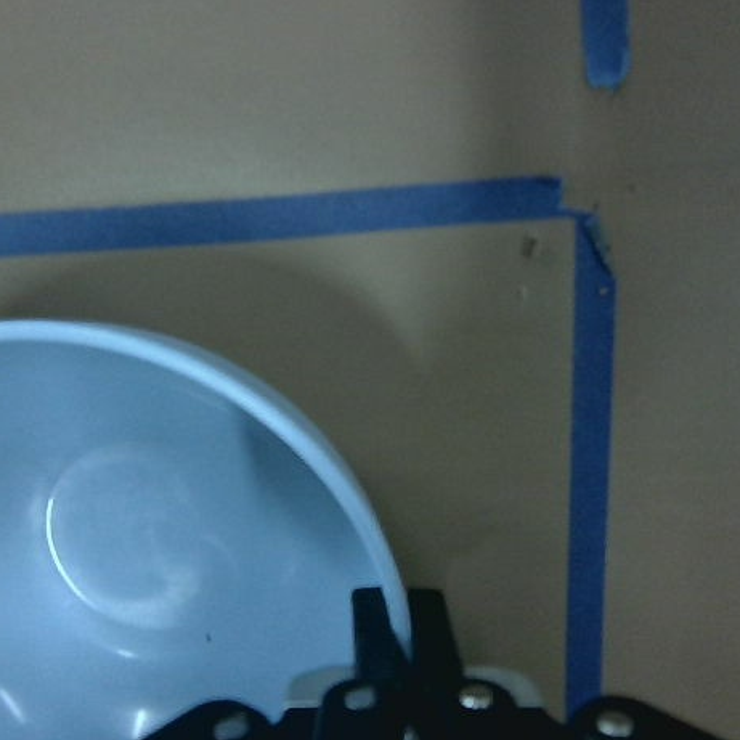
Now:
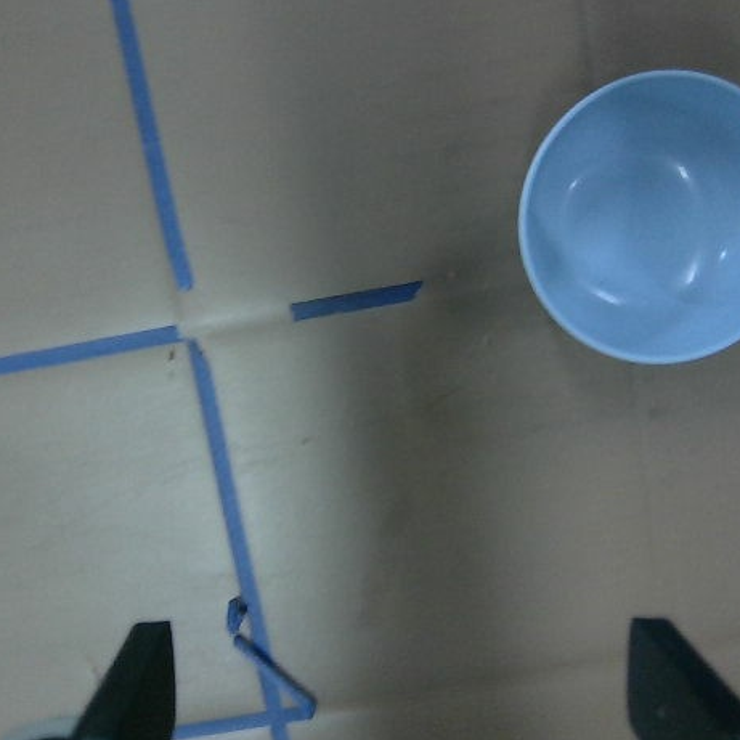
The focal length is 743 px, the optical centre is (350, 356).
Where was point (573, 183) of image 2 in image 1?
out of view
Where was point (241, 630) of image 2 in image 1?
out of view
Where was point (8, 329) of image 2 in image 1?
[142, 142]
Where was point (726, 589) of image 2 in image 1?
out of view
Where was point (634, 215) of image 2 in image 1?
out of view
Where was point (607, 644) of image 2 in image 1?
out of view
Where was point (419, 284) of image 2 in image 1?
out of view
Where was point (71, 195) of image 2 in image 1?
out of view
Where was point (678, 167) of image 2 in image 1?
out of view
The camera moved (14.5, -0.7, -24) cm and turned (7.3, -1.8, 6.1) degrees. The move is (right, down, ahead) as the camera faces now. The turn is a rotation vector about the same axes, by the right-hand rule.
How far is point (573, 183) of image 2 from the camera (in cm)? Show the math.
Match in image 1: out of view, so can't triangulate
Depth by eye ≈ 39.2 cm
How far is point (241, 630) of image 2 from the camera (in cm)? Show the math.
Match in image 1: out of view, so can't triangulate
Depth by eye ≈ 43.7 cm
